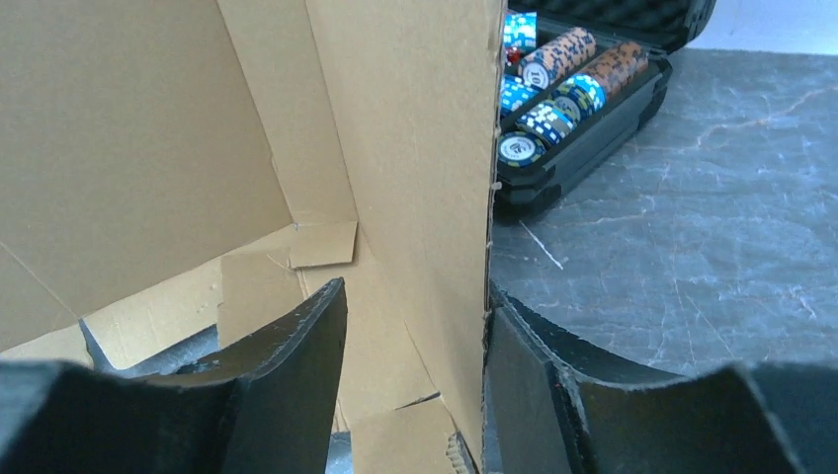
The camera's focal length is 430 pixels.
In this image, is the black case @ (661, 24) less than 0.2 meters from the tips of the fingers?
No.
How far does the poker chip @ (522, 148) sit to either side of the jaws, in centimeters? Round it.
8 centimeters right.
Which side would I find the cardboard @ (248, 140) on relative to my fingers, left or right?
Left.
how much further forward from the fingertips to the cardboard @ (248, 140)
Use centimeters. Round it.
About 17 centimeters.
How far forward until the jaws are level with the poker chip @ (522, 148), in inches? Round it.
About 7 inches.
